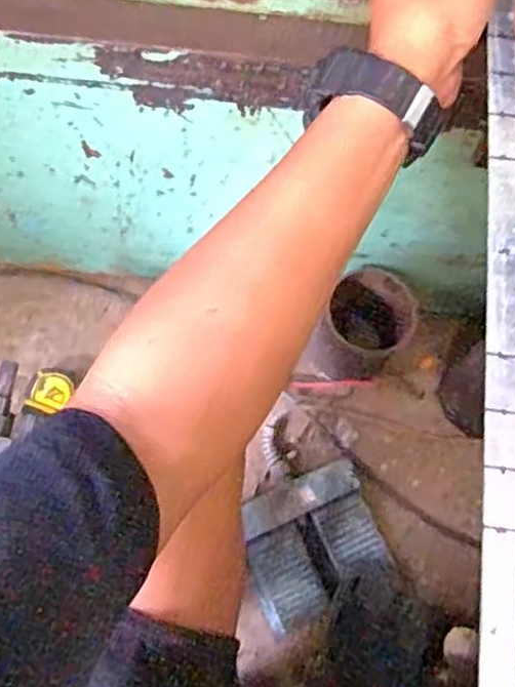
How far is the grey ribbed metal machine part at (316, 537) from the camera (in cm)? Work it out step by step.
Edges: (249, 596), (384, 542)
Physical size ≈ 17.2 cm
Size in pixels = √((384 - 249)² + (596 - 542)²) = 145 px
Focal length ≈ 690 px
Distance from the camera = focal length · physical size / size in pixels = 690 · 17.2 / 145 = 81.8 cm
